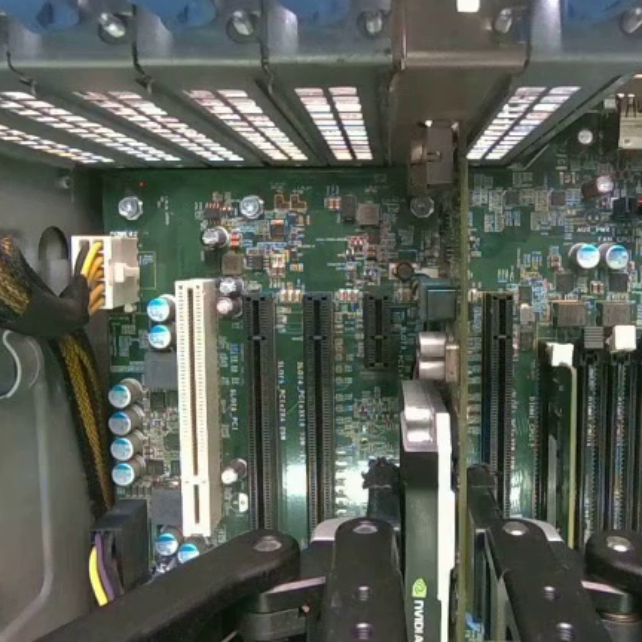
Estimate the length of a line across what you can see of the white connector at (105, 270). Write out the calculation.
Physical size ≈ 2.3 cm
Edges: (105, 235), (105, 308)
Apparent size = 308 - 235 = 73 px
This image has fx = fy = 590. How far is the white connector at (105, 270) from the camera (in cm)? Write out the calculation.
Depth = focal length · physical size / apparent size = 590 · 2.3 / 73 = 18.6 cm
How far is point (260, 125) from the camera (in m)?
0.137
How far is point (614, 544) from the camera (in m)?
0.101
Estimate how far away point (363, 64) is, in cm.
9.6
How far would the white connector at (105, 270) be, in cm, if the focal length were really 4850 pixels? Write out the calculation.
Depth = focal length · physical size / apparent size = 4850 · 2.3 / 73 = 152.8 cm
